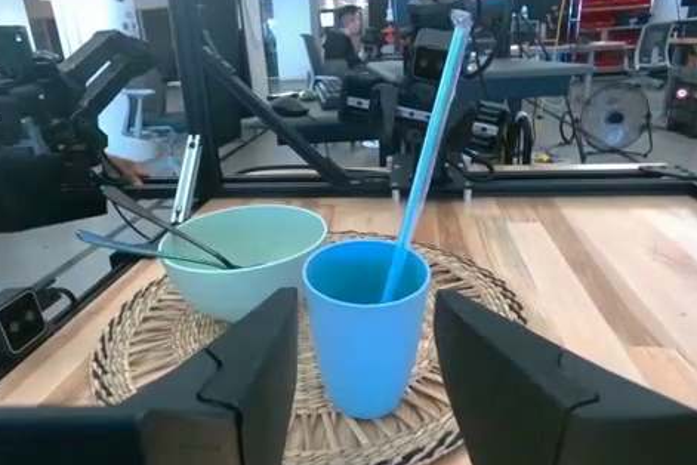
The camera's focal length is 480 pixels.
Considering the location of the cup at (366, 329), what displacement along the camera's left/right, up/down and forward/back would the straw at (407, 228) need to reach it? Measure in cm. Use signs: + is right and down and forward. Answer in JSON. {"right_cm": -3, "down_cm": 6, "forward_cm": -2}
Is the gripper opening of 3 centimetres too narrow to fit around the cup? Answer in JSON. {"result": true}
